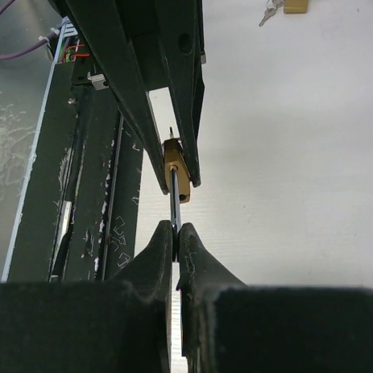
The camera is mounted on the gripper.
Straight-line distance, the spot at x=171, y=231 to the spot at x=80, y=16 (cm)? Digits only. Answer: 10.4
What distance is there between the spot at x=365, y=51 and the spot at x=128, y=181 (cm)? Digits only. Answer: 34.6
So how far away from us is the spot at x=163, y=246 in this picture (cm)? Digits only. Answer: 11.0
